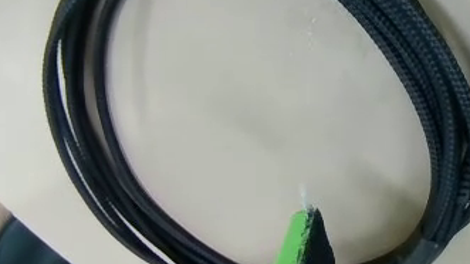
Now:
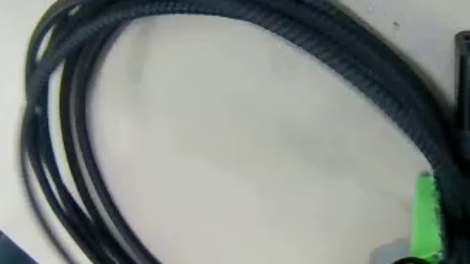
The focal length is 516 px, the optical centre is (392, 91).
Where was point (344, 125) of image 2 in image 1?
[357, 109]
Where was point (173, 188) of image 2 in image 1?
[196, 169]
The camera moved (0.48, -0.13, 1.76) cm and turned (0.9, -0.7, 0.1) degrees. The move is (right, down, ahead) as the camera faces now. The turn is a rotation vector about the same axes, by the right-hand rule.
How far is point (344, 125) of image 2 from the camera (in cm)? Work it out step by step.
Match in image 1: (357, 109)
Lens distortion: small
Without the rotation = (357, 109) rotated by (-0.9, 0.7, -0.1) degrees = (363, 117)
Disparity in x = 363 - 344 = 19 px
Pixels from centre = 363 - 392 = -29 px
Depth = (focal length × move right - pixels from centre × move ahead) / disparity = (516 × 0.48 - (-29) × 1.76) / 19 = (247.68 - (-51.04)) / 19 = 298.72 / 19 = 15.7 cm
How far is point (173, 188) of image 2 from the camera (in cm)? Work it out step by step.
Match in image 1: (196, 169)
Lens distortion: too large to triangulate
Estimated depth ≈ 17.2 cm
